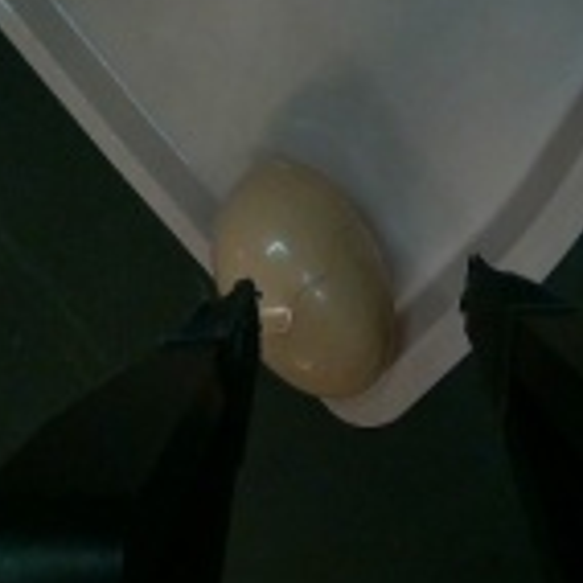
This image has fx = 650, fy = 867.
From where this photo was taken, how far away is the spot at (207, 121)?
roughly 20.5 centimeters
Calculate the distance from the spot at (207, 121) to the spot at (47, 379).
roughly 9.6 centimeters
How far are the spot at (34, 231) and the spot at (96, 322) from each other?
roughly 3.1 centimeters
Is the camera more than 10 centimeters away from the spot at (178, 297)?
yes
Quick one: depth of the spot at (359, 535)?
roughly 23.3 centimeters
